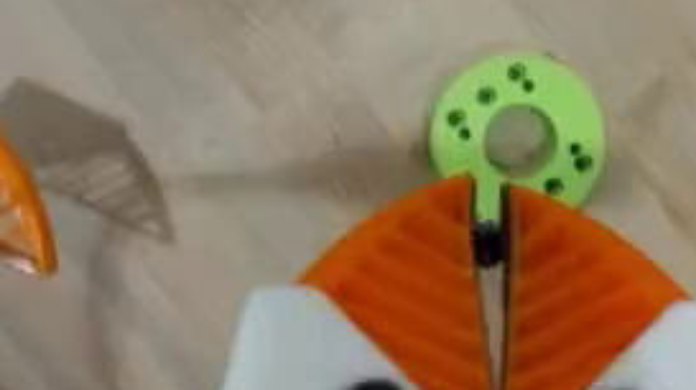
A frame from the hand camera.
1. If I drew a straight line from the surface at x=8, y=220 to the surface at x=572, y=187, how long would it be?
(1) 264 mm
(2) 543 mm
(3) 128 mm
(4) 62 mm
1
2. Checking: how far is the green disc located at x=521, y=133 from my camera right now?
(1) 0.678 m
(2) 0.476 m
2
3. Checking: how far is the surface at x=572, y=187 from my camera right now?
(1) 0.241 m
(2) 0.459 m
2
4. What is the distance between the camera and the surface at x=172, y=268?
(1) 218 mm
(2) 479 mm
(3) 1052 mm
2
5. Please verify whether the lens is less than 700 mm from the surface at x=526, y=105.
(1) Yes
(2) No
1
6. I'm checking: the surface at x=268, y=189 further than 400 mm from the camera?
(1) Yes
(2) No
1
